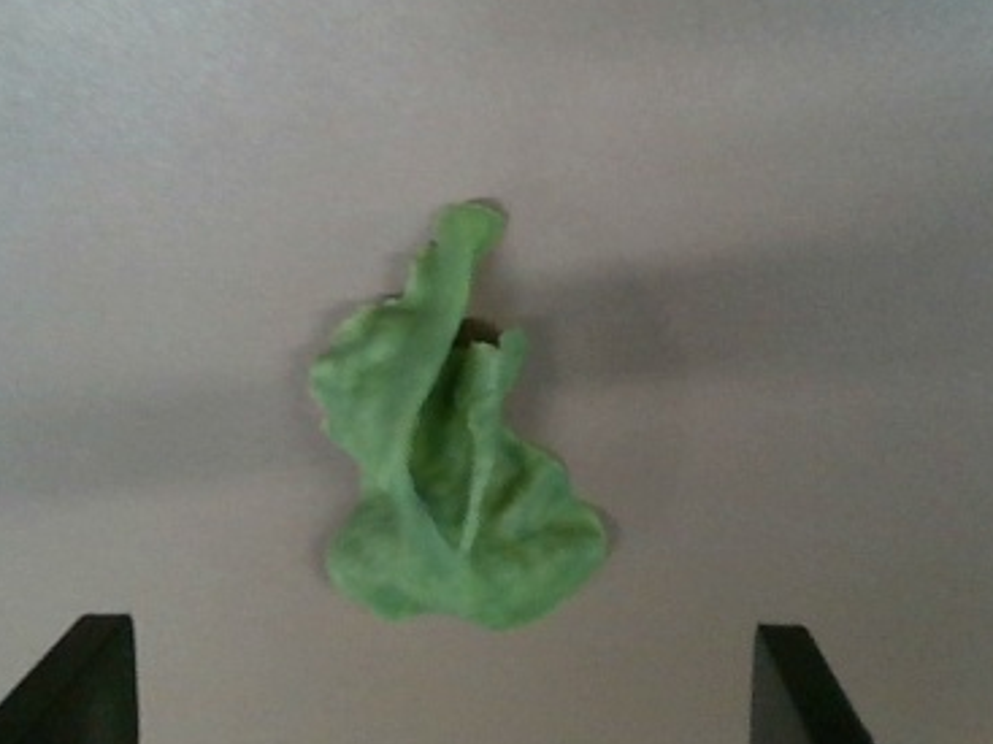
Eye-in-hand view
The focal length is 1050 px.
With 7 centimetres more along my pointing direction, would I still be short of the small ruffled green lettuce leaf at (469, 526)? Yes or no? Yes
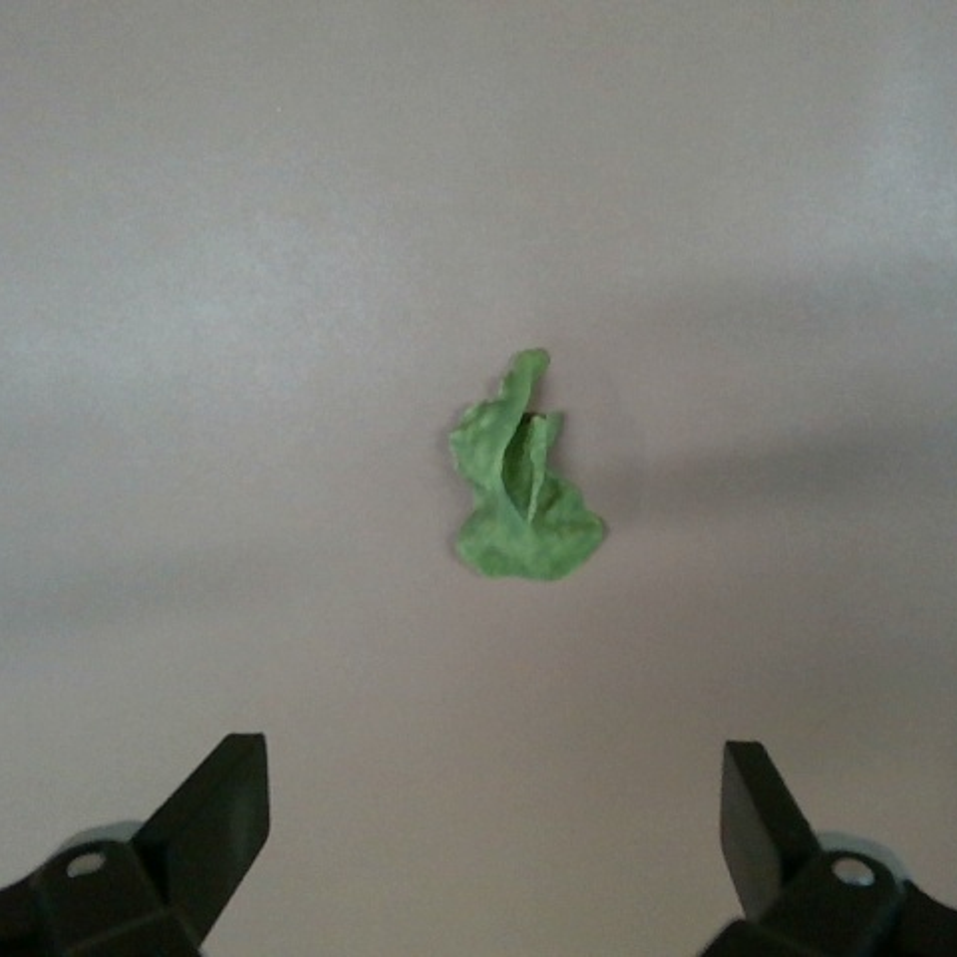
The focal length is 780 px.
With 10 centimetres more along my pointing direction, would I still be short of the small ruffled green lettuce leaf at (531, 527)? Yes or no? Yes
